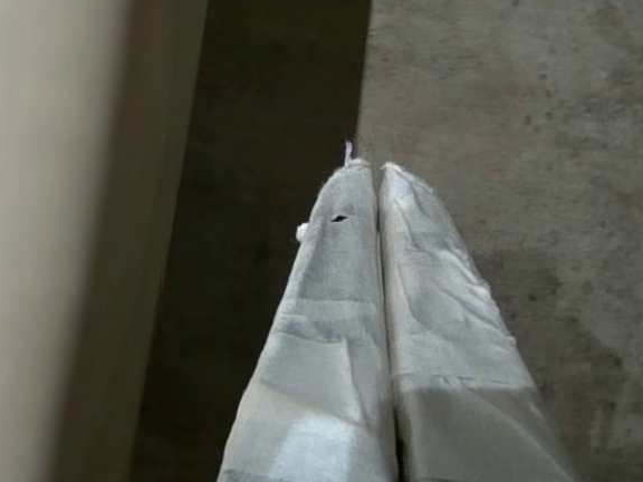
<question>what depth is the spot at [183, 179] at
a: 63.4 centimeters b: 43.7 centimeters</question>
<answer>a: 63.4 centimeters</answer>
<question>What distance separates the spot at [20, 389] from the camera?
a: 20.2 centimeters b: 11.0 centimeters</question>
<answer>a: 20.2 centimeters</answer>
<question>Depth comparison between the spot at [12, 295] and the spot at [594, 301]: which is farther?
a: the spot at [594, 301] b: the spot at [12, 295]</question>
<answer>a: the spot at [594, 301]</answer>
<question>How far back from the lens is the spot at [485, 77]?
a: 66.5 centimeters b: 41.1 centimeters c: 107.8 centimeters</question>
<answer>a: 66.5 centimeters</answer>
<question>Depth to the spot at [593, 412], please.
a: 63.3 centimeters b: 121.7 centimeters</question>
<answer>a: 63.3 centimeters</answer>
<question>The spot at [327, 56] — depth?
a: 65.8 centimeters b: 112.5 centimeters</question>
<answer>a: 65.8 centimeters</answer>
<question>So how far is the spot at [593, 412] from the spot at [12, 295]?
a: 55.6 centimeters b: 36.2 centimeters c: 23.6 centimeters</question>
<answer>a: 55.6 centimeters</answer>
